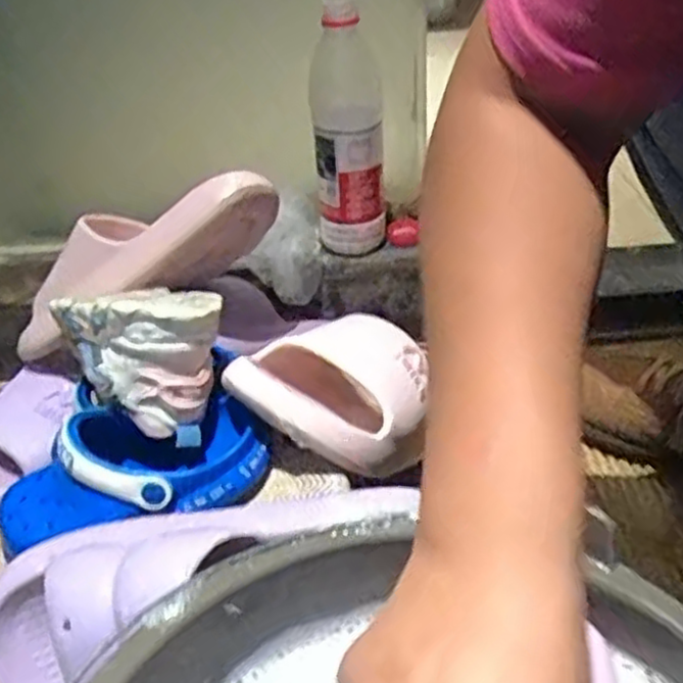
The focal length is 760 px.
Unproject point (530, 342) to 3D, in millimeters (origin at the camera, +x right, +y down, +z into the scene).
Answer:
(72, 0, 290)

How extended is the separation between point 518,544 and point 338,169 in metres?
0.455

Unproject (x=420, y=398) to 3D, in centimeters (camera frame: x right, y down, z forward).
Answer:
(5.1, 3.7, 50.1)

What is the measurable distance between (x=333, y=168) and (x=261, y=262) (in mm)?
107

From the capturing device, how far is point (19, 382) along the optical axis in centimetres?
63.4

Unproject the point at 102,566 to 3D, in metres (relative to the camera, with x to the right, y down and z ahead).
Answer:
(-0.122, 0.115, 0.393)

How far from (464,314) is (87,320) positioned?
0.871 ft

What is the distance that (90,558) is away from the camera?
39.5 cm

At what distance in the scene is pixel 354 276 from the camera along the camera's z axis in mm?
723

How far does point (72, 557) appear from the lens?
1.305 feet

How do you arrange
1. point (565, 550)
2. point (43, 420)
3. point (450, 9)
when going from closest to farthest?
point (565, 550)
point (43, 420)
point (450, 9)

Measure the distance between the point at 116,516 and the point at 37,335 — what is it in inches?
9.51

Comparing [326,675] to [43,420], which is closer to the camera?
[326,675]

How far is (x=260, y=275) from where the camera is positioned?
0.697 m

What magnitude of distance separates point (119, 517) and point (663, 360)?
426mm

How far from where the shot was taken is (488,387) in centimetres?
28.7

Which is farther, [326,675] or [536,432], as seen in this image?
[326,675]

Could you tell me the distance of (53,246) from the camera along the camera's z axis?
76.1 cm

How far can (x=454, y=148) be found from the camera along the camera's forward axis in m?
0.348

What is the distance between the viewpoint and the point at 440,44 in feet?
2.237

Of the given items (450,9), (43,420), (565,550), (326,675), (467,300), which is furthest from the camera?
(450,9)

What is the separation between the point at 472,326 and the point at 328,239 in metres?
0.426

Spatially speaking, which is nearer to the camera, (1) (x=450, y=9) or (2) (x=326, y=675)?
(2) (x=326, y=675)
